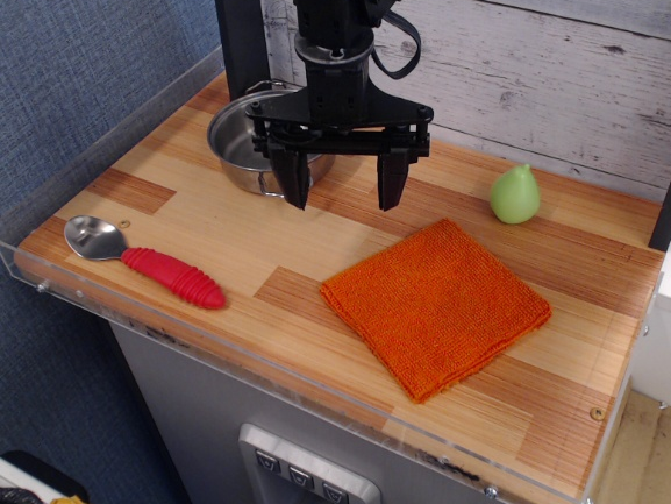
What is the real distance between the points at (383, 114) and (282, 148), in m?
0.059
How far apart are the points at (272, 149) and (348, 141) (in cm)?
4.2
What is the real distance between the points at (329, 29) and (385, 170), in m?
0.091
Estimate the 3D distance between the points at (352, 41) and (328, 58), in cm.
1.4
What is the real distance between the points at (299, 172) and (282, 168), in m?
0.017
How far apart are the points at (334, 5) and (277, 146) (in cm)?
9.3
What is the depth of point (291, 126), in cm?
40.3
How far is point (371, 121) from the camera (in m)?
0.377
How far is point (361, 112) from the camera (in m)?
0.370
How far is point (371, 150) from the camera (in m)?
0.397
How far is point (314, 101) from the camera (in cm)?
36.6
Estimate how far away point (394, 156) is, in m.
0.387
